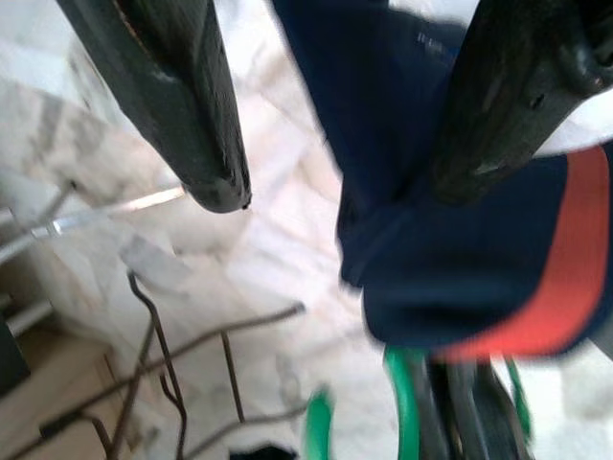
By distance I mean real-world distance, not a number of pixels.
The distance from point [417, 310] to point [178, 223] is 104 cm.
The range from the camera to point [273, 267] is 105 cm.
Point [164, 257] has a depth from the camera of 114 cm.
In the depth comparison of point [417, 310] and point [178, 223], the closer one is point [417, 310].
Seen from the camera, of point [191, 180] and point [32, 103] the further one is point [32, 103].
The distance between the lens and point [79, 84] is 98 cm.
Point [32, 103] and point [79, 84] sit about 19 cm from each other.
